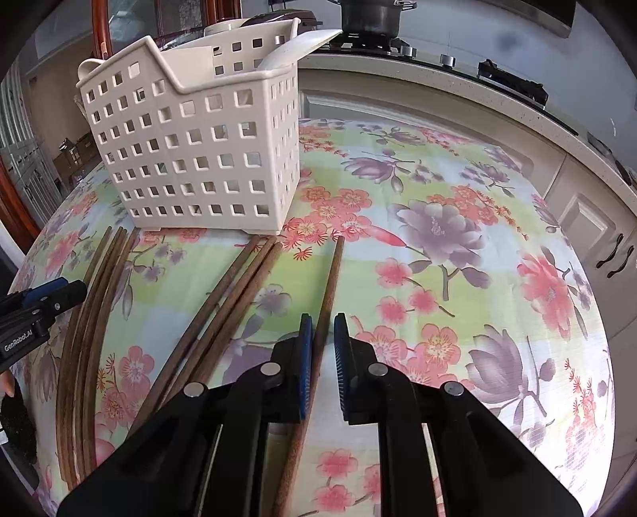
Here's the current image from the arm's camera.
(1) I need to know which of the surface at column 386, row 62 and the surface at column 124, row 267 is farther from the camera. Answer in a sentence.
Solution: Looking at the surface at column 386, row 62 and the surface at column 124, row 267, the one further back is the surface at column 386, row 62.
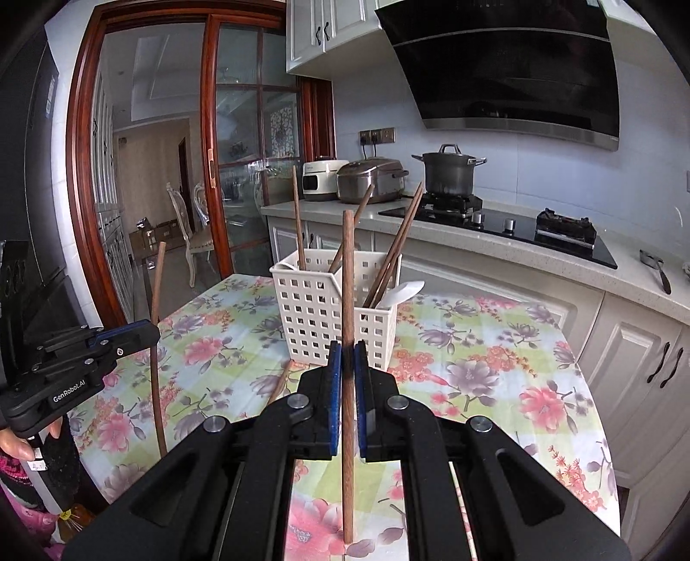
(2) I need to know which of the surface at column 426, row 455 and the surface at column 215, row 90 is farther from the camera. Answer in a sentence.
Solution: Looking at the surface at column 426, row 455 and the surface at column 215, row 90, the one further back is the surface at column 215, row 90.
